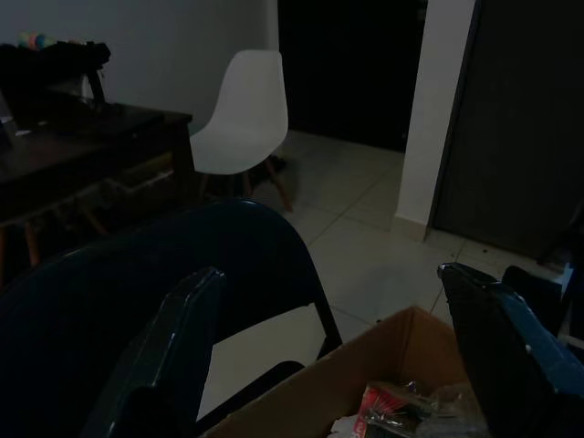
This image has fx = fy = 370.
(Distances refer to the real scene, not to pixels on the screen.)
Measured point to point, the spot at pixel (566, 373) and the spot at pixel (63, 315) are 43.1 centimeters apart.
The camera depth at the spot at pixel (212, 314) is 9.7 centimeters.
The spot at pixel (361, 351) sits deeper in the scene than the spot at pixel (63, 315), by 10.4 centimeters.
The additional distance from the camera to the spot at pixel (121, 128), beyond the spot at pixel (566, 373), is 76.1 centimeters.
From where the picture was taken, the spot at pixel (351, 386) is about 49.7 centimeters away.
The distance from the camera to the spot at pixel (467, 354) comes out to 9.2 centimeters.
